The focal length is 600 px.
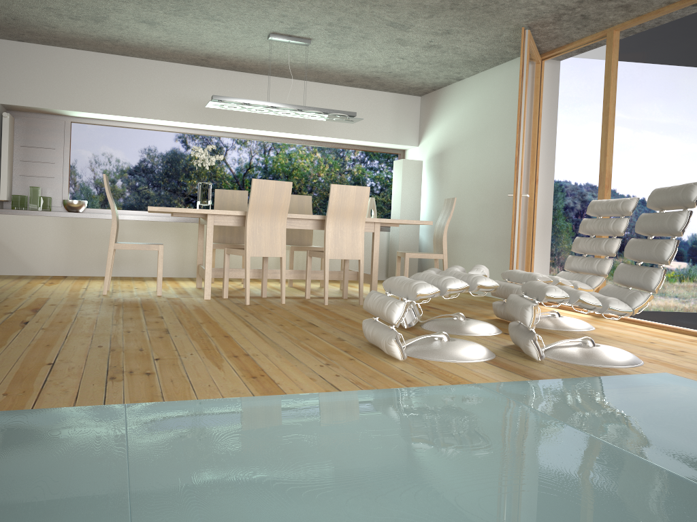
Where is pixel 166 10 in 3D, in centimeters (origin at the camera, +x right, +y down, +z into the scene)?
(-156, -199, 517)

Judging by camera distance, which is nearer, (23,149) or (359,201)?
(359,201)

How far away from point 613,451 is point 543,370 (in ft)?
3.60

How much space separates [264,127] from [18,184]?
281 cm

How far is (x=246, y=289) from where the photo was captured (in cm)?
486

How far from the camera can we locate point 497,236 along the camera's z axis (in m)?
6.28

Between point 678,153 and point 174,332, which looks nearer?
point 174,332

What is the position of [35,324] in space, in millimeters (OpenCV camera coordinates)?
(-1845, 481, 3552)

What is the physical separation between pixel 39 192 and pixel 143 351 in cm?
435

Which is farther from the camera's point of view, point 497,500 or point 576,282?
point 576,282

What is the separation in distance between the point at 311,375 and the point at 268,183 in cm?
253

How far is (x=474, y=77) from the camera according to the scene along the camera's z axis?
267 inches

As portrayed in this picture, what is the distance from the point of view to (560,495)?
4.97 feet

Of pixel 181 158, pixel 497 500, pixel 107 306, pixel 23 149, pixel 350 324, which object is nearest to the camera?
pixel 497 500

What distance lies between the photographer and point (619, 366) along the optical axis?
10.1 feet

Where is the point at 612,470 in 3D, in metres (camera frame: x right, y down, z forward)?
(0.74, 0.64, 1.69)

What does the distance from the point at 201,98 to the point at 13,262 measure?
2693mm

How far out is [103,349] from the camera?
2971 millimetres

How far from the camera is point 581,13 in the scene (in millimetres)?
4800

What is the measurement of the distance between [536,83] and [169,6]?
3.44 m

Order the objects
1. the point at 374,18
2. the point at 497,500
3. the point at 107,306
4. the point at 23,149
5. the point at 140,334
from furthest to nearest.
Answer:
1. the point at 23,149
2. the point at 374,18
3. the point at 107,306
4. the point at 140,334
5. the point at 497,500

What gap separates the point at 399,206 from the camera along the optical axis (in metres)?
7.51

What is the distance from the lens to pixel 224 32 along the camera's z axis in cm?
568
